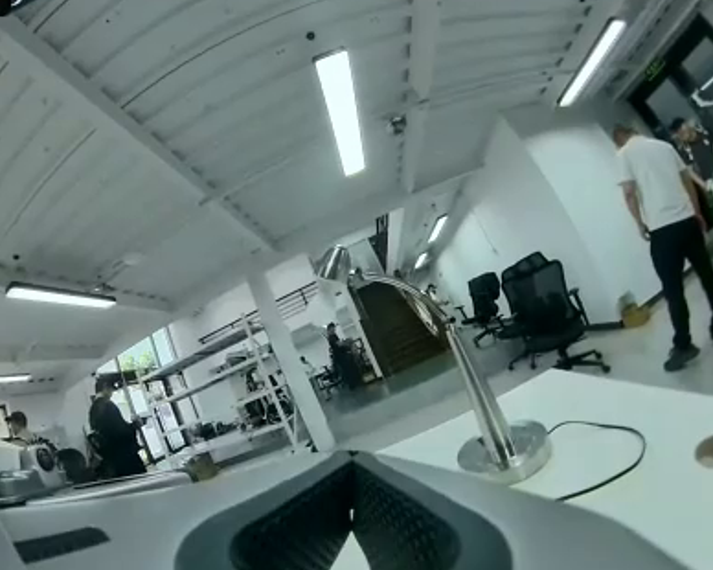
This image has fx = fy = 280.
Depth estimate for pixel (451, 228), please. Answer in a sentence. The camera is 5.17 m from pixel (451, 228).
What's the z-distance of pixel (528, 307) from the camera? Answer in a sentence. That's 2.50 m.
depth check: pixel (221, 425) vs pixel (550, 149), which is farther
Answer in a sentence. My answer is pixel (221, 425).
In terms of depth, which comes first from the camera: pixel (250, 146) or pixel (302, 370)? Tell me briefly. Pixel (250, 146), I think.
Say the depth of pixel (370, 206). Answer in a sentence. It's 3.87 m away.
Based on this photo, what's the distance between pixel (370, 206) and pixel (250, 146)? Tell me briefly. 1.99 m
